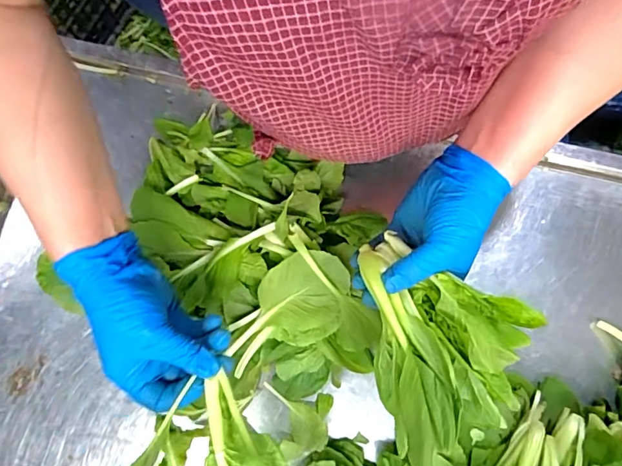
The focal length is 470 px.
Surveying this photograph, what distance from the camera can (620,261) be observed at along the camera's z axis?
514mm

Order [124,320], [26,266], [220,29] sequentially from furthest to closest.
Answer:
[26,266], [124,320], [220,29]

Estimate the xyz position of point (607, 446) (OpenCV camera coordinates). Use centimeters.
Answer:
(25.9, 18.7, 39.4)

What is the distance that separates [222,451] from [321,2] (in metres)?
0.311

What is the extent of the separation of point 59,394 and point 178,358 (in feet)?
0.758

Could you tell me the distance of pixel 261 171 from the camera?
52.1 cm

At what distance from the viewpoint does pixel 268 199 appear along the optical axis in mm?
508

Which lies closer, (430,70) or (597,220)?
(430,70)

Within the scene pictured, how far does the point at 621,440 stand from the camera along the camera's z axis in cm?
39.2

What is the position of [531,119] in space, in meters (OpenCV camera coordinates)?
(0.164, -0.084, 0.345)

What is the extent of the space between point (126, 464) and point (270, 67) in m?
0.429

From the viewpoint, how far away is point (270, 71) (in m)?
0.301

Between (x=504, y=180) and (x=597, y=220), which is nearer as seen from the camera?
(x=504, y=180)

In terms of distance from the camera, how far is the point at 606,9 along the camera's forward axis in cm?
30.8

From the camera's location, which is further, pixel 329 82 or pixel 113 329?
pixel 113 329

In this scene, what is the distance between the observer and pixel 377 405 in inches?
19.26

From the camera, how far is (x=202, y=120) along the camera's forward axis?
1.807 ft

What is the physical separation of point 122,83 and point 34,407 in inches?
14.85

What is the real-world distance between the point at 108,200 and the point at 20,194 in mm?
59

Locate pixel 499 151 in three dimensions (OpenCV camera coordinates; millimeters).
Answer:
(145, -62, 356)

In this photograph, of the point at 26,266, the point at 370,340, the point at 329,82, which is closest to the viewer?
the point at 329,82

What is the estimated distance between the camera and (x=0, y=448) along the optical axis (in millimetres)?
491

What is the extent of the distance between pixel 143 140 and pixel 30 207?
228 mm
